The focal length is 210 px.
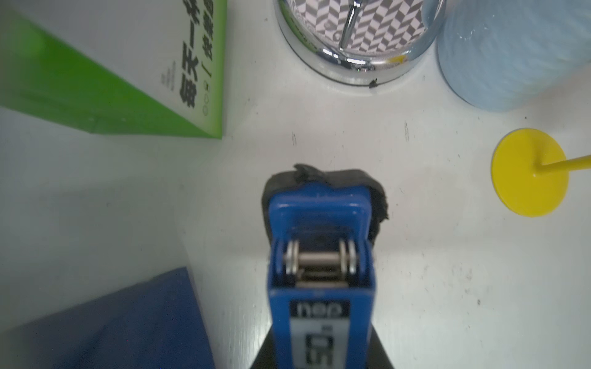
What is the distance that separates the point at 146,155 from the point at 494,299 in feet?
1.044

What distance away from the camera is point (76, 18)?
64 mm

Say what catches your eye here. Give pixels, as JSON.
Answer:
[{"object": "blue stapler", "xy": [319, 287]}]

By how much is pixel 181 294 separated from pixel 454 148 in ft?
0.847

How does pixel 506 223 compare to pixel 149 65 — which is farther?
pixel 506 223

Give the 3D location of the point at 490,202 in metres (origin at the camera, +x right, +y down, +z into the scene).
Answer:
(0.166, 0.009, 0.188)

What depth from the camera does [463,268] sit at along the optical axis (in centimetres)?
18.1

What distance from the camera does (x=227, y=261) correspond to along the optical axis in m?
0.166

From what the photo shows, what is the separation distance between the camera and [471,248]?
0.601 feet

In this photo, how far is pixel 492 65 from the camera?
149mm

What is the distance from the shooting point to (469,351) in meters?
0.175

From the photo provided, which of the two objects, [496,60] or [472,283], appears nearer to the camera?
[496,60]

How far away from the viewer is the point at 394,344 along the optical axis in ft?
0.559

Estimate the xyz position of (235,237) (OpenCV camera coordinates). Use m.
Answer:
(-0.059, 0.036, 0.168)

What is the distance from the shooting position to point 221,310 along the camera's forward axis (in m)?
0.162

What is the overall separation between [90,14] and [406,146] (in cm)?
20.0

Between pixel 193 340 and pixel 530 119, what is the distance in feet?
1.143
